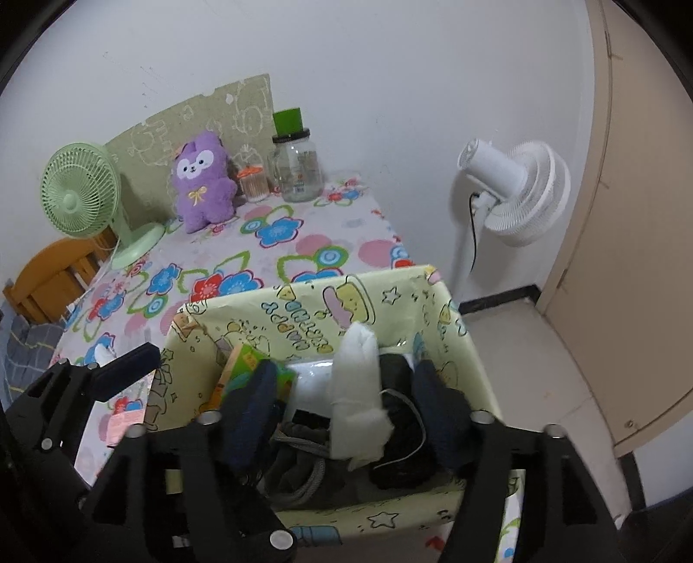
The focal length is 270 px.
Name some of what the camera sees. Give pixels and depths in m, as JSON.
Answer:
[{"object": "pouch", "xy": [299, 458], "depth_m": 0.148}, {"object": "carton", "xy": [242, 368], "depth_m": 0.183}, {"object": "folded cloth", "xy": [356, 403], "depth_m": 0.143}, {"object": "storage box", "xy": [454, 329], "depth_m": 0.144}, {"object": "standing fan", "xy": [515, 191], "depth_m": 0.487}, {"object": "plush toy", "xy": [201, 182], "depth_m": 0.447}]

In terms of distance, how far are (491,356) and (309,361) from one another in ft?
3.383

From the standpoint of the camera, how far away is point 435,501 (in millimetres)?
87

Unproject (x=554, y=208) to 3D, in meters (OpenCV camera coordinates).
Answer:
(0.434, -0.184, 0.402)

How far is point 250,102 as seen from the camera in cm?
44.9

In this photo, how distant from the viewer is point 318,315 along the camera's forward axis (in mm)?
193

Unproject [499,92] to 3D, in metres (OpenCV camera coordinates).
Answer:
(0.421, -0.556, 0.472)

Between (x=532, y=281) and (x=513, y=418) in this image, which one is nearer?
(x=513, y=418)

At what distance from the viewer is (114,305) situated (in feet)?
1.181

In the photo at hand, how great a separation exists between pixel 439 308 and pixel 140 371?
192 mm

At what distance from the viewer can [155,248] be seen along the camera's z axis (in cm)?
47.8

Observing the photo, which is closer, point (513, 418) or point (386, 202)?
point (386, 202)

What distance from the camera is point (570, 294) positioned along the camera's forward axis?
85.7cm

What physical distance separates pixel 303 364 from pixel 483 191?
57.5 cm

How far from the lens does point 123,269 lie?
0.449 meters

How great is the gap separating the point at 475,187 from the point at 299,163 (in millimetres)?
537

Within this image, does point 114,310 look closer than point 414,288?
No

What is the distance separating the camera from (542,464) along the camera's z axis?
0.155 feet
